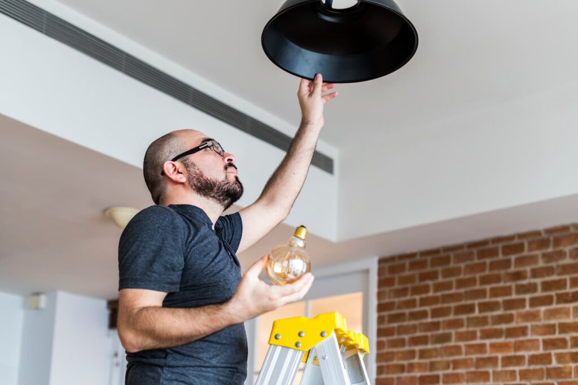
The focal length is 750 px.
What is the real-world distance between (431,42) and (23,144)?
1.64 m

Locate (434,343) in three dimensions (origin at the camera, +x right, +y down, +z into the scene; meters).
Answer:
(0.76, 0.78, 3.91)

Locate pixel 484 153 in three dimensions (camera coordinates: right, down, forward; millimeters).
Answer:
(919, -184, 3533)

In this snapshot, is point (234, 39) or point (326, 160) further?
point (326, 160)

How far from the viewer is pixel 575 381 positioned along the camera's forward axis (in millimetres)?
3373

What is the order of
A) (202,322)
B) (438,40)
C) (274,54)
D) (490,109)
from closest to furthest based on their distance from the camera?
(202,322)
(274,54)
(438,40)
(490,109)

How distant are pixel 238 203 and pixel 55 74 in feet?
3.34

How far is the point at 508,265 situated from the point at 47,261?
262 cm

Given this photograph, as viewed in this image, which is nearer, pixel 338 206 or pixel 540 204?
pixel 540 204

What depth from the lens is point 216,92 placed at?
346 cm

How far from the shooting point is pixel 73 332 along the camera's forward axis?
202 inches

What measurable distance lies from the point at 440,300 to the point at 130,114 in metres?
1.91

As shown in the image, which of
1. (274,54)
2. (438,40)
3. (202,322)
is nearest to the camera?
(202,322)

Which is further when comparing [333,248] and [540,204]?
[333,248]

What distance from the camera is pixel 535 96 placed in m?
3.41

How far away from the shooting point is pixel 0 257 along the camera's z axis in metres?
4.39

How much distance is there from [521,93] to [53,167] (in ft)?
6.83

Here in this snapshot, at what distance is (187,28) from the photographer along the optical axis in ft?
9.93

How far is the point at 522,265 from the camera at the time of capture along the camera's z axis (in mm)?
3688

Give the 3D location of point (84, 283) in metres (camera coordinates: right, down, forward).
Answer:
(-1.35, 0.60, 4.98)

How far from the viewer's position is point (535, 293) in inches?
142

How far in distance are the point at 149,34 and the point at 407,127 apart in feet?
4.62

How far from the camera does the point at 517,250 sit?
12.2ft
